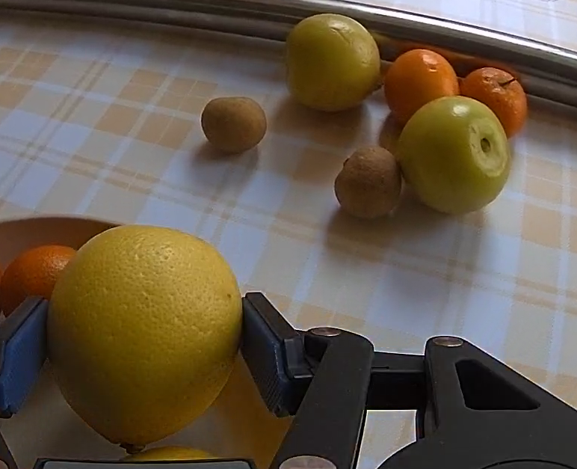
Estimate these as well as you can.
The depth of the lemon at (x=145, y=334) is 4.4 inches.
Measured from the camera, the metal rod at (x=96, y=1) is 12.2 inches away.
In this photo, of the spot at (x=550, y=399) and the spot at (x=211, y=44), the more distant one is the spot at (x=211, y=44).
Measured in 3D, the distance from the loose fruits at (x=453, y=155) to the spot at (x=282, y=227) is 3.0 inches.
Looking through the camera, the loose fruits at (x=453, y=155) is about 8.2 inches away.
The estimated depth of the spot at (x=214, y=430) from the camera is 7.1 inches.
